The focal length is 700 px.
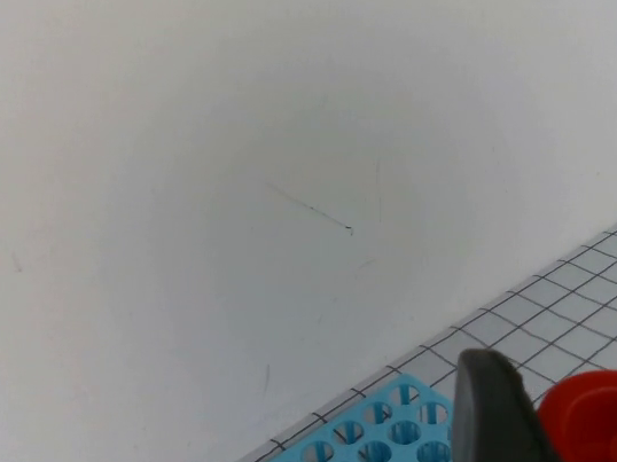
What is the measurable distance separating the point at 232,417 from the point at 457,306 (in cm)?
23.8

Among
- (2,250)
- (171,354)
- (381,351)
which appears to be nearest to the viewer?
(2,250)

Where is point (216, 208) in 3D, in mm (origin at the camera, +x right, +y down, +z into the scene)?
(-60, -15, 456)

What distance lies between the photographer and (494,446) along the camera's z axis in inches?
3.21

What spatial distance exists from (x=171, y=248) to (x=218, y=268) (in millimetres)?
40

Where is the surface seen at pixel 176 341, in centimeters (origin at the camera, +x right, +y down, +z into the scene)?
(-8.9, 7.4, 47.2)

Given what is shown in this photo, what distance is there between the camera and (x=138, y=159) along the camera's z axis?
41.5 centimetres

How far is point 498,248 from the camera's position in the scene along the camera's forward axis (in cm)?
65.0

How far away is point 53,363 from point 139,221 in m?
0.10

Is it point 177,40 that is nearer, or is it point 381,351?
point 177,40

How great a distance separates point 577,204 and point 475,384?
0.66 m

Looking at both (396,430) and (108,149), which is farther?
(396,430)

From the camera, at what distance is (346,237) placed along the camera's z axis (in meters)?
0.53

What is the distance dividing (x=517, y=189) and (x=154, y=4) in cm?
38.3

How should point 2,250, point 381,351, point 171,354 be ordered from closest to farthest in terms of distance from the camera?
point 2,250 → point 171,354 → point 381,351

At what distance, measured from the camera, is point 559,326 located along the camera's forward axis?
64.1 cm

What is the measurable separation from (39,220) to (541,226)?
1.557ft

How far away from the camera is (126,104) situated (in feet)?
1.31

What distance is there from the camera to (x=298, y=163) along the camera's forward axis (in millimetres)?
483

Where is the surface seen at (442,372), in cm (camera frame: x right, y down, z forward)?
(11.4, 12.1, 59.6)

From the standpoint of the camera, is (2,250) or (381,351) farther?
(381,351)

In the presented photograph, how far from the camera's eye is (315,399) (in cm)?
56.9

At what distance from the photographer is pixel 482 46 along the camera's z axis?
552mm
